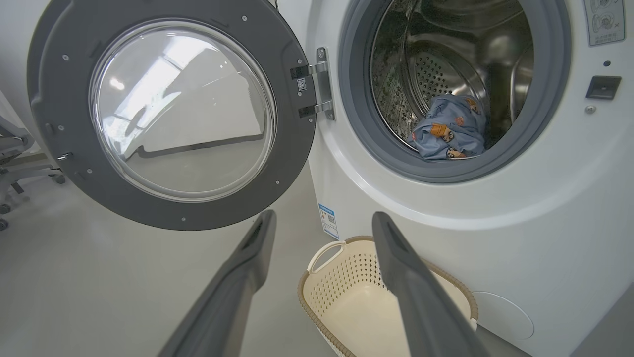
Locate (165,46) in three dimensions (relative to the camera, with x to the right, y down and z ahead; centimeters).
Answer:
(-22.0, -19.1, 34.3)

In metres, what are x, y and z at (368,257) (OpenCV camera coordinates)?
(0.116, 0.180, 0.546)

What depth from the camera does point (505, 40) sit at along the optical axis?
506mm

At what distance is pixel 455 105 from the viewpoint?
447mm

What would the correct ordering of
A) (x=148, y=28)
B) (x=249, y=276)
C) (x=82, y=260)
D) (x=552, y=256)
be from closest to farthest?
(x=249, y=276)
(x=552, y=256)
(x=148, y=28)
(x=82, y=260)

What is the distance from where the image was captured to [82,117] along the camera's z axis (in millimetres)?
349

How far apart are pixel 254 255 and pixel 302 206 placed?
33.12 inches

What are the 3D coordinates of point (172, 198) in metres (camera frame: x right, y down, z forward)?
(-0.261, 0.037, 0.433)

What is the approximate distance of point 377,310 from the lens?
527mm

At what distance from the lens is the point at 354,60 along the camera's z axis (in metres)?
0.429

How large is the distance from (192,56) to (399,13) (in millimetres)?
451

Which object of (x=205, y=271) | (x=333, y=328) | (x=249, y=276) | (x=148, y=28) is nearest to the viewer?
(x=249, y=276)

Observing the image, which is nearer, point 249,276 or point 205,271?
point 249,276

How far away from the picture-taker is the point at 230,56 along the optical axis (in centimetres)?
37.4

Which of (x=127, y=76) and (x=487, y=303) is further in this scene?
(x=487, y=303)

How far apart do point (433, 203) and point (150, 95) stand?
19.00 inches

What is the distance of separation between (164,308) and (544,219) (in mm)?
791

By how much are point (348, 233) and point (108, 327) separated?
2.142 feet

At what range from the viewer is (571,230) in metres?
0.264

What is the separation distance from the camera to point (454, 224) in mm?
387

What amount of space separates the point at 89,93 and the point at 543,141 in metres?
0.599

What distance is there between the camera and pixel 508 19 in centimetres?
48.4

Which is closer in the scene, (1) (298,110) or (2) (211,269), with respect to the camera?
(1) (298,110)
